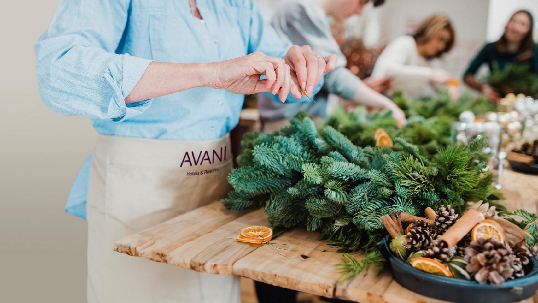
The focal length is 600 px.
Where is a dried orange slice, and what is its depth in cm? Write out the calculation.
Pixel: (431, 266)
Opposite edges: (411, 260), (453, 275)
Apparent span = √((453 − 411)² + (275 − 260)²) = 45 px
True span ≈ 6.1 cm
Distance = focal length × true span ÷ apparent span = 600 × 6.1 ÷ 45 = 81.3 cm
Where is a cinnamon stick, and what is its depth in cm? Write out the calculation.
Pixel: (461, 227)
Opposite edges: (445, 241), (479, 211)
Apparent span = √((479 − 445)² + (241 − 211)²) = 45 px
True span ≈ 6.6 cm
Distance = focal length × true span ÷ apparent span = 600 × 6.6 ÷ 45 = 88.0 cm
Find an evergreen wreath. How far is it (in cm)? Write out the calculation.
Pixel: (352, 183)
Opposite edges: (229, 181), (492, 187)
Apparent span = √((492 − 229)² + (187 − 181)²) = 263 px
True span ≈ 45.2 cm
Distance = focal length × true span ÷ apparent span = 600 × 45.2 ÷ 263 = 103.1 cm
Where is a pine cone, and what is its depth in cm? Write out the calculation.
Pixel: (490, 261)
Opposite edges: (465, 251), (518, 271)
Apparent span = √((518 − 465)² + (271 − 251)²) = 57 px
True span ≈ 7.6 cm
Distance = focal length × true span ÷ apparent span = 600 × 7.6 ÷ 57 = 80.0 cm
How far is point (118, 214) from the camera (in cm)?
116.3
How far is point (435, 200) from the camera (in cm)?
99.7
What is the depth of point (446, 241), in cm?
85.5
